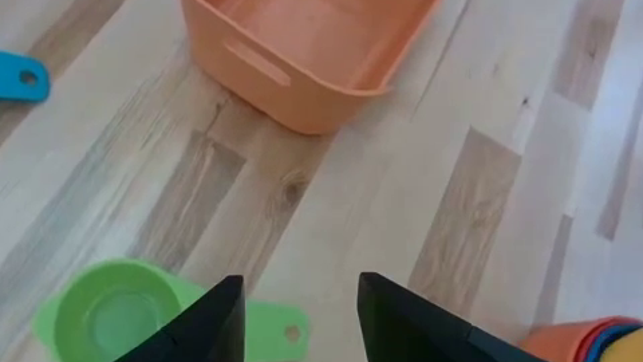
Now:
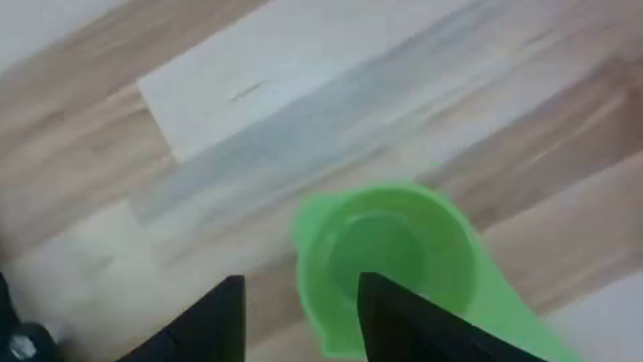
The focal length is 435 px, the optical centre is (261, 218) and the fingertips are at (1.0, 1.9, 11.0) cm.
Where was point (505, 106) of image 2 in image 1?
[154, 182]
